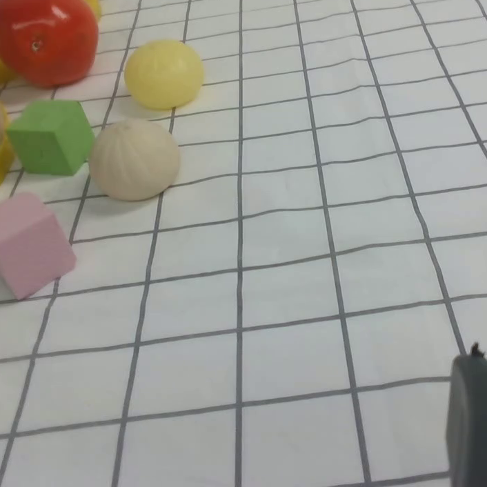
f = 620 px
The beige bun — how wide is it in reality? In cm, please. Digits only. 5.2
